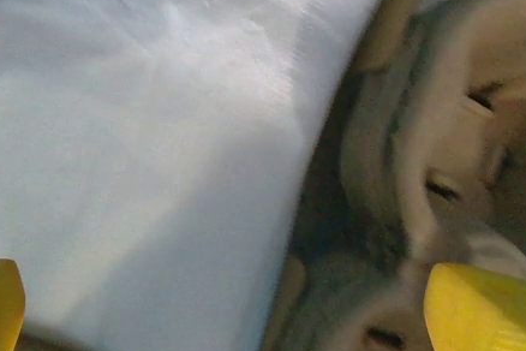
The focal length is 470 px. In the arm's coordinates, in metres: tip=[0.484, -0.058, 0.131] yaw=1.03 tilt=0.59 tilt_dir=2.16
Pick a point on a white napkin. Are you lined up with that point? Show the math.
White napkin: pixel (97, 27)
Spot straight below the gripper: (162, 221)
Error right in the picture ≈ -0.024 m
Error up in the picture ≈ 0.071 m
Picture right, in the arm's axes = (cos(yaw), sin(yaw)) = (cos(1.03), sin(1.03)) = (0.515, 0.857)
Picture up, in the arm's axes = (-sin(yaw), cos(yaw)) = (-0.857, 0.515)
Move = error right × picture right + error up × picture up = -0.024 × (0.515, 0.857) + 0.071 × (-0.857, 0.515) = (-0.073, 0.016) m
Target = tip + move = (0.484, -0.058) + (-0.073, 0.016) = (0.411, -0.042) m
Length of the move = √((-0.073)² + 0.016²) = 0.075 m
Lined up (within 0.02 m)? 0.075 ≥ 0.02, so no
